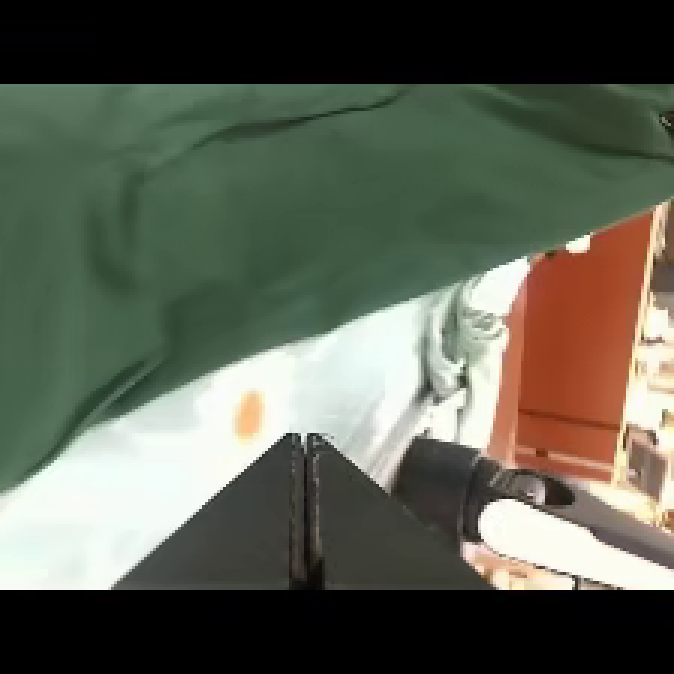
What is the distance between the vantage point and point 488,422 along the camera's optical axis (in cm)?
86.4

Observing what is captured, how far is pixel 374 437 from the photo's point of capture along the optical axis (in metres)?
0.660

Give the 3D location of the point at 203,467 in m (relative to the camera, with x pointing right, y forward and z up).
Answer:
(-0.063, 0.411, -0.068)

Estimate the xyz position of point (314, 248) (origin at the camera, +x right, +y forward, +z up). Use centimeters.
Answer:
(0.0, 44.4, 6.2)

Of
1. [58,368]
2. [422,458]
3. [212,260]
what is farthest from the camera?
[422,458]

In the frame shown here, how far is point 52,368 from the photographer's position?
291mm

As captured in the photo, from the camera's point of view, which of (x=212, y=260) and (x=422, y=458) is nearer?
(x=212, y=260)

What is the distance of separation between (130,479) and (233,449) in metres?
0.093

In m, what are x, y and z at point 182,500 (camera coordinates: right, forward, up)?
(-0.072, 0.396, -0.084)

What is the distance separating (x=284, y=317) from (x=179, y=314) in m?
0.094

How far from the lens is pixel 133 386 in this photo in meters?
0.337

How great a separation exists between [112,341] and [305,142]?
182mm

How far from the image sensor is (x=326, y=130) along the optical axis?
0.444m

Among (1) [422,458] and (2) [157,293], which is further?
(1) [422,458]

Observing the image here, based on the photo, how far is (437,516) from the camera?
671 mm

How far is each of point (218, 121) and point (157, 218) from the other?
2.49 inches

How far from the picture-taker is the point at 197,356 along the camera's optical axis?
0.371 metres

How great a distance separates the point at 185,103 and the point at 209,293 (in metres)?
0.094

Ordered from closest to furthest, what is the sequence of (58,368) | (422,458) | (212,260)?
(58,368) → (212,260) → (422,458)

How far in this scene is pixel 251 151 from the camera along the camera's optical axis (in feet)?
1.271

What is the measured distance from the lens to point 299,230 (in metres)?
0.431

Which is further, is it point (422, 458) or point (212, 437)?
point (422, 458)

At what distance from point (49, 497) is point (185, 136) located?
0.573 feet
